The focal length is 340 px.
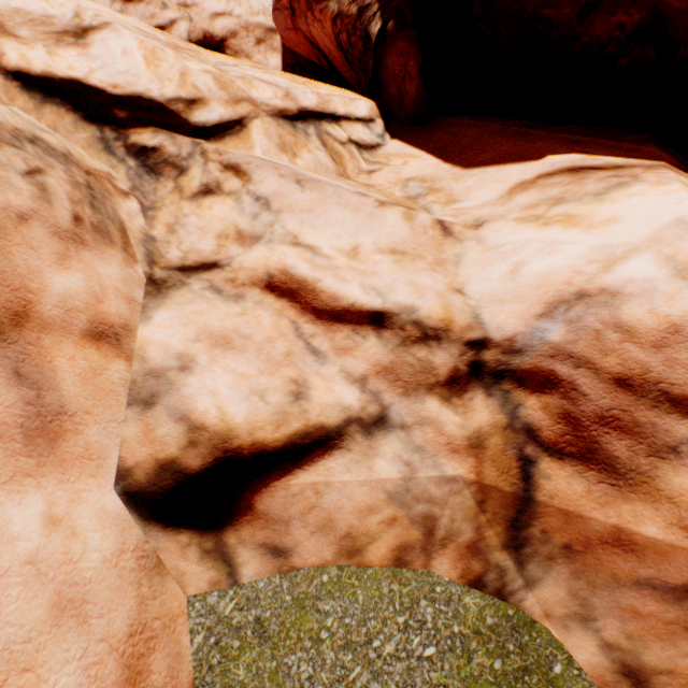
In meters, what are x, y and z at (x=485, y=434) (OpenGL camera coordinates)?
(1.23, -0.79, -3.00)

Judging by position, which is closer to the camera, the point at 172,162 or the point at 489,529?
the point at 489,529

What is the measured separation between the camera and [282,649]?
2.61 m

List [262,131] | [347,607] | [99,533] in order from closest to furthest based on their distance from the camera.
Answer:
1. [99,533]
2. [347,607]
3. [262,131]

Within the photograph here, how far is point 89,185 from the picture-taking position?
4371 mm

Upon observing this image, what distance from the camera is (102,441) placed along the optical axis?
285 centimetres

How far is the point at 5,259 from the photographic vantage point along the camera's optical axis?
114 inches

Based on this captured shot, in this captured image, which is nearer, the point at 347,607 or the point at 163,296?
the point at 347,607

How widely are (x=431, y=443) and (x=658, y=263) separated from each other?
99.2 inches

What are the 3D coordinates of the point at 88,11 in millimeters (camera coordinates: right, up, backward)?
(-4920, 6411, -6629)

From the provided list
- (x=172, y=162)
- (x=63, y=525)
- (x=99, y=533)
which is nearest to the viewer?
(x=63, y=525)

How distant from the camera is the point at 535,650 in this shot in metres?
2.74

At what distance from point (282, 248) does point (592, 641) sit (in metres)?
4.94

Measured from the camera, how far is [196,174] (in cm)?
532

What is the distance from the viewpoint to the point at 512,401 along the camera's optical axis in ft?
9.92

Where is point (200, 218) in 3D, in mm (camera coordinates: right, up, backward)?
(-2091, 1825, -5012)

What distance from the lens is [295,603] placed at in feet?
9.05

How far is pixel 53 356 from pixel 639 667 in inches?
206

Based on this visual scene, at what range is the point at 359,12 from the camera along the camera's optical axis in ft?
25.2

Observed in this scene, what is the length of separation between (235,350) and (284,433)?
1.14 m

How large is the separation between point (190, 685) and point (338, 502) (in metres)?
1.63

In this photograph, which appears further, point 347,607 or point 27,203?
point 27,203

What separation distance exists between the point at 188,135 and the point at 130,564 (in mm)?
6406
